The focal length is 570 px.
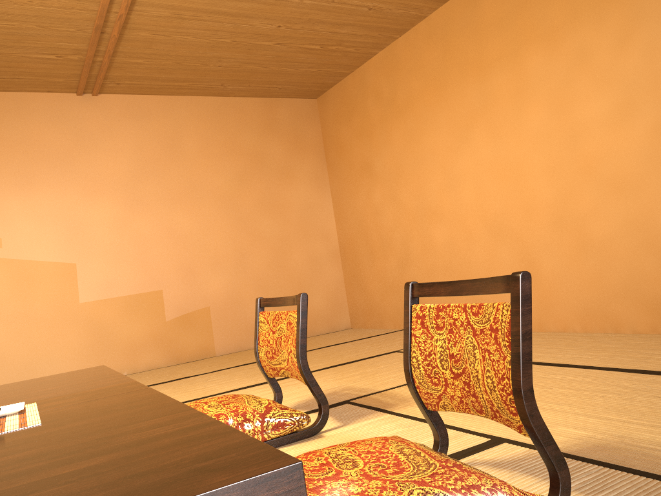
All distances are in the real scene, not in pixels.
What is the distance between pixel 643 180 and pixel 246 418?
8.28 ft

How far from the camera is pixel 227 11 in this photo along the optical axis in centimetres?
395

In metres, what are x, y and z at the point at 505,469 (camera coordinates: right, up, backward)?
(0.48, -0.58, -1.57)

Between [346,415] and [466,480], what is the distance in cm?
128

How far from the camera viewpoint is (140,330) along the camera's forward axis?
16.7 ft

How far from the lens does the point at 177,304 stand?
526 centimetres

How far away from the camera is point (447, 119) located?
4.46 meters

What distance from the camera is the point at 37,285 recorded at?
4.73 meters

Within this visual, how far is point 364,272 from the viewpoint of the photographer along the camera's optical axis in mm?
5765

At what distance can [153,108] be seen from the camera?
5329 mm

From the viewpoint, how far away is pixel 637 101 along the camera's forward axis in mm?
3143

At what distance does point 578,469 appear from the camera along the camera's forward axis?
149 cm

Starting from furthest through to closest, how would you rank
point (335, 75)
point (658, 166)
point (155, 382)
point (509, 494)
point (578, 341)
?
point (335, 75)
point (155, 382)
point (578, 341)
point (658, 166)
point (509, 494)

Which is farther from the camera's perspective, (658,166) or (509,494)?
(658,166)

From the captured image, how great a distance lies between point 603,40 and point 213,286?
3.75 m

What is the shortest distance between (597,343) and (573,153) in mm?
1170

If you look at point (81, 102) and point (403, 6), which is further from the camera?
point (81, 102)

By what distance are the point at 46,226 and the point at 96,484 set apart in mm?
4525

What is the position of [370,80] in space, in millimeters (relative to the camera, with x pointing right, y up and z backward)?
(372, 1652, -5282)

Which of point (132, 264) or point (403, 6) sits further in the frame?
point (132, 264)

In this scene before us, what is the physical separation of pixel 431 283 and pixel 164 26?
333 cm

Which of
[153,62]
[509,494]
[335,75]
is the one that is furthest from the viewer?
[335,75]

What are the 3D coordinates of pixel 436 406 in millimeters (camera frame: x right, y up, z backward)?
(289, -403, -1568)
